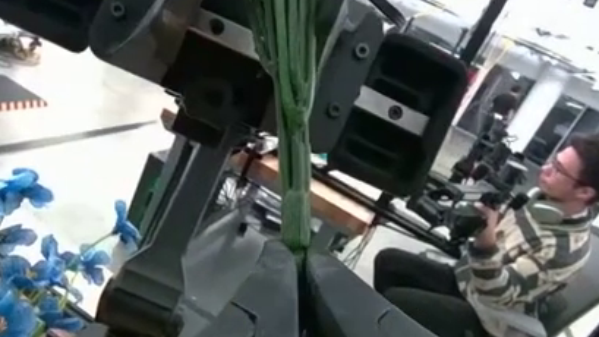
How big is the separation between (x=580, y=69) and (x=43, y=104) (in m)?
4.285

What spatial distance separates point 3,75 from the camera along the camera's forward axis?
3.229 meters

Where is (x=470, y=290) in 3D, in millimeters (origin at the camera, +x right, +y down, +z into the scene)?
(588, 424, 1676)

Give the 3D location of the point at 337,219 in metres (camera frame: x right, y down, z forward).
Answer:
(0.112, 0.155, 1.461)

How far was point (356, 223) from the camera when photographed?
144.8 cm

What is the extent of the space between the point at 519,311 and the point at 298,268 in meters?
1.756

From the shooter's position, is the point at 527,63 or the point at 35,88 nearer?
the point at 35,88

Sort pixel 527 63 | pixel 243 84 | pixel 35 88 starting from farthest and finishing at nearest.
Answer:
pixel 527 63 > pixel 35 88 > pixel 243 84

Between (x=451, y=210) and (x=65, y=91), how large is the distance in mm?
3066

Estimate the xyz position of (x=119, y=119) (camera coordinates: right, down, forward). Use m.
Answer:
(-1.362, -0.370, 3.488)

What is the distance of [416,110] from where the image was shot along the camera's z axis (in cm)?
20.7

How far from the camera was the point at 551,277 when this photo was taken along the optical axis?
1557 millimetres

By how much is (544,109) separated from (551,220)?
3.206 m

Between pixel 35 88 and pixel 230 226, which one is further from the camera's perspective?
pixel 35 88

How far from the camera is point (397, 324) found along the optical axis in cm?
7.0

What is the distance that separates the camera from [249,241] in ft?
8.572

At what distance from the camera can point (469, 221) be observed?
1514 mm

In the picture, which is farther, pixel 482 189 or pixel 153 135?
pixel 153 135

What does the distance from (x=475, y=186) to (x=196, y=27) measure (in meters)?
1.473

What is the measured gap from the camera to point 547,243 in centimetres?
154.4

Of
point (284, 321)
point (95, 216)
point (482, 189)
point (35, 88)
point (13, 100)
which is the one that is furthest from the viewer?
point (35, 88)

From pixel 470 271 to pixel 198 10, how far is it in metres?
1.625

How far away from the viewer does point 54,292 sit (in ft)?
0.826
